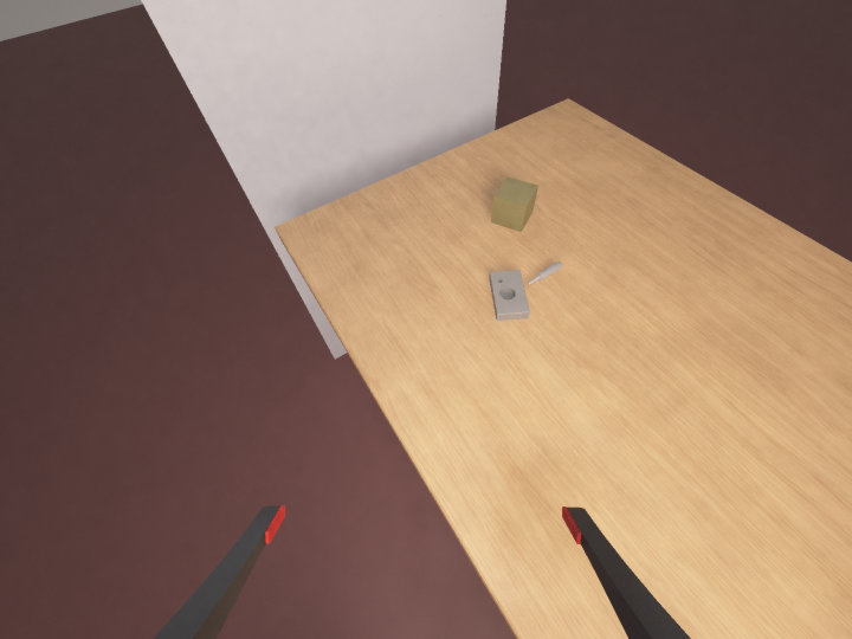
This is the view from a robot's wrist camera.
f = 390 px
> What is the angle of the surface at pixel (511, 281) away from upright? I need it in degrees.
89 degrees.
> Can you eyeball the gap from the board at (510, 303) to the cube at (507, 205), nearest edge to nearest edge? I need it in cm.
8 centimeters.
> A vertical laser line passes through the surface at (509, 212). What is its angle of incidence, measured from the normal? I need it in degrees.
90 degrees.
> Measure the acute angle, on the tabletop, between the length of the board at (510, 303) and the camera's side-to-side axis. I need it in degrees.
87 degrees.
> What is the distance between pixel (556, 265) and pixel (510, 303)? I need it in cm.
9 centimeters.
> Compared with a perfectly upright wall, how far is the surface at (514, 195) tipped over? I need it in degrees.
88 degrees.
